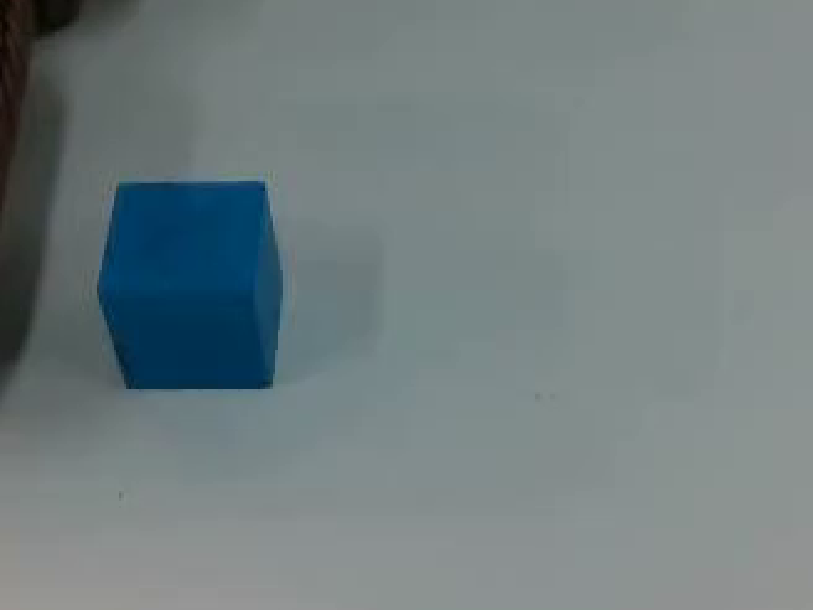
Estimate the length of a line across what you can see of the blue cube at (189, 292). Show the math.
Real size ≈ 6.8 cm
Edge pixels: (189, 182), (189, 388)
Size in the image = 388 - 182 = 206 px
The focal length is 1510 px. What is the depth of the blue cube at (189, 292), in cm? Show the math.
Distance from the camera = focal length × real size / size in the image = 1510 × 6.8 / 206 = 49.8 cm
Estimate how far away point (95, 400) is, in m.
0.502
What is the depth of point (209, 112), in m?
0.594
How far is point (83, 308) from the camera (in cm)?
52.9
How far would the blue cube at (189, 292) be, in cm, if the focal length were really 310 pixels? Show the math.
Distance from the camera = focal length × real size / size in the image = 310 × 6.8 / 206 = 10.2 cm
